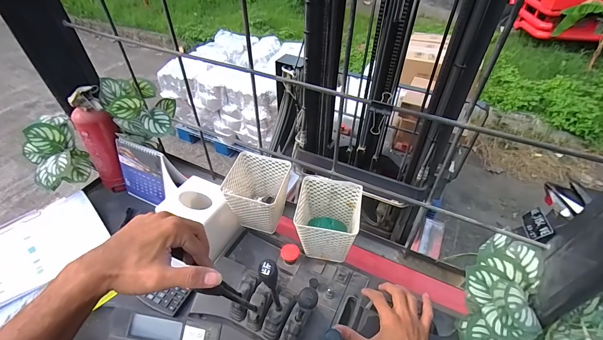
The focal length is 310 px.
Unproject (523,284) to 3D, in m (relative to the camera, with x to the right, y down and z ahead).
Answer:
(0.349, 0.179, 0.481)

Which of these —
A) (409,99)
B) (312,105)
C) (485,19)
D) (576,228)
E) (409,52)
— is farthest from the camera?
(409,52)

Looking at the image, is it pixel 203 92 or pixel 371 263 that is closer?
pixel 371 263

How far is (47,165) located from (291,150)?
1339mm

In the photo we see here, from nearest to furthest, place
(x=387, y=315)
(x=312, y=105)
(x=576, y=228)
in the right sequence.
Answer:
(x=576, y=228) → (x=387, y=315) → (x=312, y=105)

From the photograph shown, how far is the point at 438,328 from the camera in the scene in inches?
20.74

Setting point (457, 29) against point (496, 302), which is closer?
point (496, 302)

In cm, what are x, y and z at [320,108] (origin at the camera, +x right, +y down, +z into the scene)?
(10.2, -32.7, 162.4)

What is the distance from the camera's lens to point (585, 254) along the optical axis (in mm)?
385

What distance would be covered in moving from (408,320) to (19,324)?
49.5 cm

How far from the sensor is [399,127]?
200.2 centimetres

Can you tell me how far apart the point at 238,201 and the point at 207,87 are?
2274mm

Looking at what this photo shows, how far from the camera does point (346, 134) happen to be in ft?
6.88

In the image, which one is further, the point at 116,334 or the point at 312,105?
the point at 312,105

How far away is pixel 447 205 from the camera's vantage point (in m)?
2.63

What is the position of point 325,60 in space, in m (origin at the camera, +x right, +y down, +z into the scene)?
(0.111, -0.514, 1.438)

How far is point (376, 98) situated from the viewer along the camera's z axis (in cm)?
156.7

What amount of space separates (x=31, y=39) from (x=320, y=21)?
1.01 metres

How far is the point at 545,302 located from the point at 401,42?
1175 millimetres

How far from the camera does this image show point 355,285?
2.007 ft

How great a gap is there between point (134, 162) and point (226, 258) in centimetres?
35.9

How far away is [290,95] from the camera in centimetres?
177.6

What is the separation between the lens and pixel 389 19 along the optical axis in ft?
4.24
